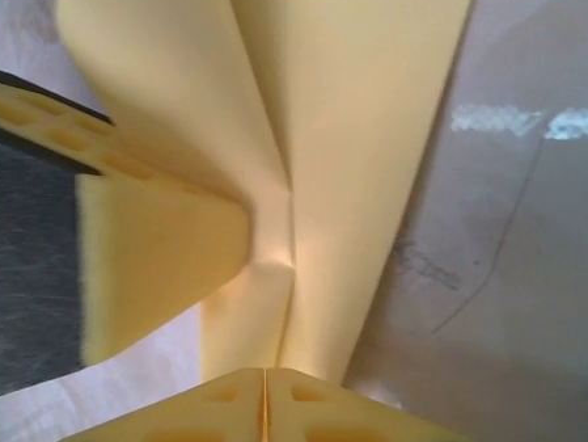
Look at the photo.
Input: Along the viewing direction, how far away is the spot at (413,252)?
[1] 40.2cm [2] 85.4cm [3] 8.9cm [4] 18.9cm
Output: 3
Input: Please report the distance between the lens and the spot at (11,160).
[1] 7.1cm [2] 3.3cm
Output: 1
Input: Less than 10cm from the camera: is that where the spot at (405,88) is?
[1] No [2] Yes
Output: 2
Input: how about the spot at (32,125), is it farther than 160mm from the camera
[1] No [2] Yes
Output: 1
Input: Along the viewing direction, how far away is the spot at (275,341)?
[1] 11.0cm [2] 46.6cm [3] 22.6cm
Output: 1
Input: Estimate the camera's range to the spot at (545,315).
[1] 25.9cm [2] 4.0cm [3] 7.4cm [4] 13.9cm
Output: 3
